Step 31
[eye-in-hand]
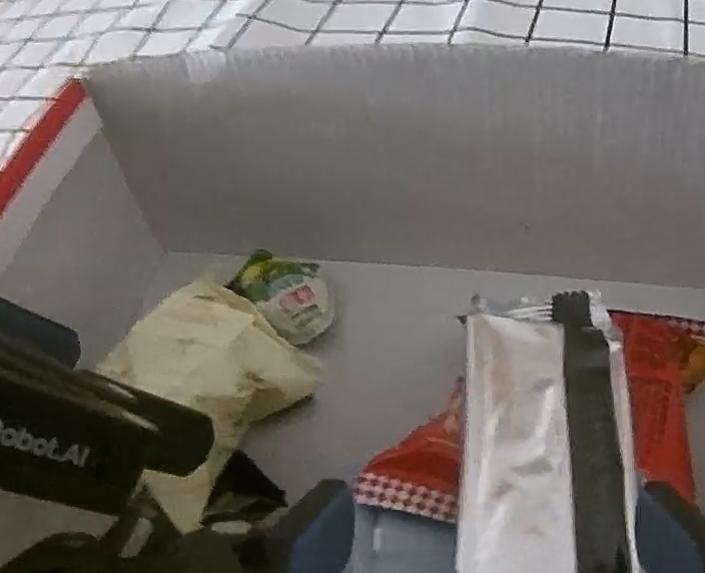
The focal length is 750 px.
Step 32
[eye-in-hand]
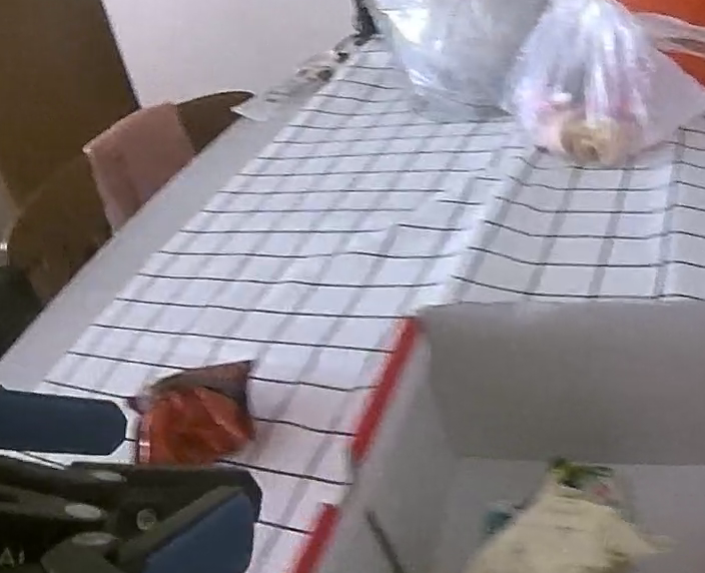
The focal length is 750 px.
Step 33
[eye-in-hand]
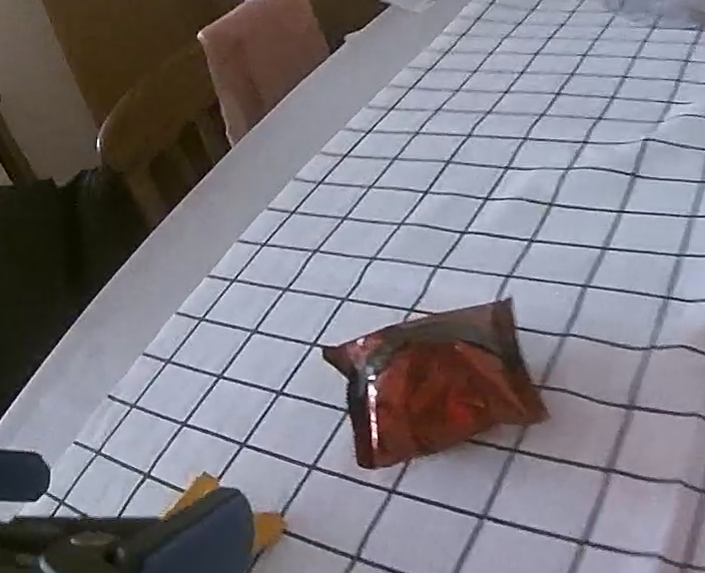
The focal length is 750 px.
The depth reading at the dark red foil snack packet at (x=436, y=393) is 13.0 inches.
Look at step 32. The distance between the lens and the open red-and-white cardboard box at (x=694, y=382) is 13.0 inches.
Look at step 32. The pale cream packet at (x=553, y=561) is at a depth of 10.6 inches.
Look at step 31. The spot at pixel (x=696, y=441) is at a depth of 9.5 inches.
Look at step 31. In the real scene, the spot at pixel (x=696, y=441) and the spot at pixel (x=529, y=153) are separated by 4.7 inches, point to point.
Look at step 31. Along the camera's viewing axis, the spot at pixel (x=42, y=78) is 20.6 inches out.
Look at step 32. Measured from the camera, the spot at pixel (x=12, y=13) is 89.5 inches away.
